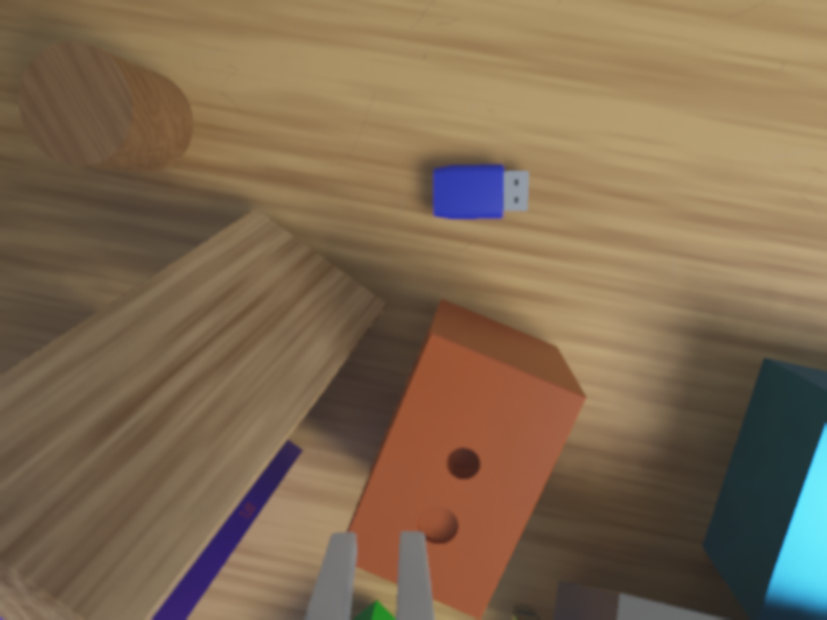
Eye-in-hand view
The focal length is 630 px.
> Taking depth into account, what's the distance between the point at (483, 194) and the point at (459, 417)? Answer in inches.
3.4
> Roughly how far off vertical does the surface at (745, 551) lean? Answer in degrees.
0
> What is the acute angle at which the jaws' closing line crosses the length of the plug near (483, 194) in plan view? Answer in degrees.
0
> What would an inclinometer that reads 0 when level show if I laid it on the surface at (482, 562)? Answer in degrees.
0
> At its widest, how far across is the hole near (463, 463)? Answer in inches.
0.4
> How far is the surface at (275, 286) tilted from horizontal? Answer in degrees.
66
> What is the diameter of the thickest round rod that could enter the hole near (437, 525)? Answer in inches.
0.5
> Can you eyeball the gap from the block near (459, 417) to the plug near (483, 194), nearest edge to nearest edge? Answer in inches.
1.2
